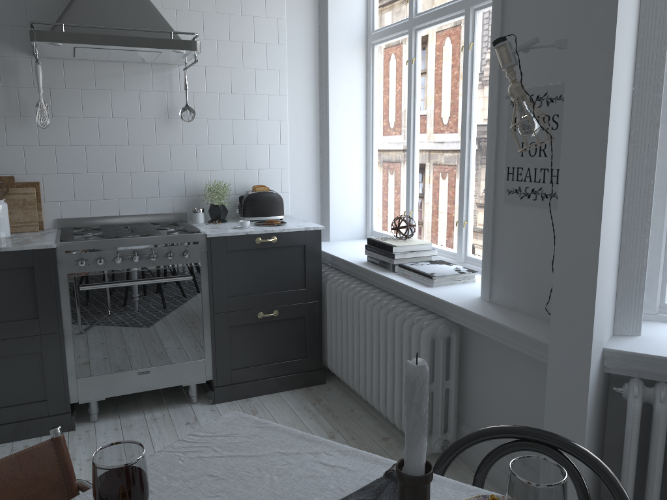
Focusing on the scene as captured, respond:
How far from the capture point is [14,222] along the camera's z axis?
11.0 feet

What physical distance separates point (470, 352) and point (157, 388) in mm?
1788

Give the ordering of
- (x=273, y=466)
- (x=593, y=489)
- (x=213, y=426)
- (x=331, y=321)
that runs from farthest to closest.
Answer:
(x=331, y=321) → (x=593, y=489) → (x=213, y=426) → (x=273, y=466)

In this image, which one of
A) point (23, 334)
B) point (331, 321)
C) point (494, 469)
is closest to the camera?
point (494, 469)

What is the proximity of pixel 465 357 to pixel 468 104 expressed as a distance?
1.34 metres

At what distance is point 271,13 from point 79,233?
6.21 ft

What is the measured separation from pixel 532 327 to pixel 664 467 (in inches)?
26.9

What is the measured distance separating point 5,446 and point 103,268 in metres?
1.03

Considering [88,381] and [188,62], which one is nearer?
[88,381]

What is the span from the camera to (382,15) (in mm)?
3934

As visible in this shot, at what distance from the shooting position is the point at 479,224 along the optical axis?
316 cm

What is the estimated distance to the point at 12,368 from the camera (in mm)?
2995

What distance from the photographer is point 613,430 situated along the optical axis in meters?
2.18

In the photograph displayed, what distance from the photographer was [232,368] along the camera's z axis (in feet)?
11.5

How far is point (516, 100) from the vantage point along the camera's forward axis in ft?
6.48

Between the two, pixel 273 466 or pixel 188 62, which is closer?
pixel 273 466

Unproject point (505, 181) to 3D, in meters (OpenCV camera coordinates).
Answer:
(0.72, -0.29, 2.42)

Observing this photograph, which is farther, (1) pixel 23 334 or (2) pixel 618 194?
(1) pixel 23 334

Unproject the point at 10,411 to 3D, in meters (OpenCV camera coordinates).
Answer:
(-1.69, 0.85, 3.02)

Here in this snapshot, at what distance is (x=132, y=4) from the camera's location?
10.3 feet

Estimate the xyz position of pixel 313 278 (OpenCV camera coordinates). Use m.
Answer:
(-0.12, 0.18, 3.61)

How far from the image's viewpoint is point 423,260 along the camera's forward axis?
325cm

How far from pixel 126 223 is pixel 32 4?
135cm
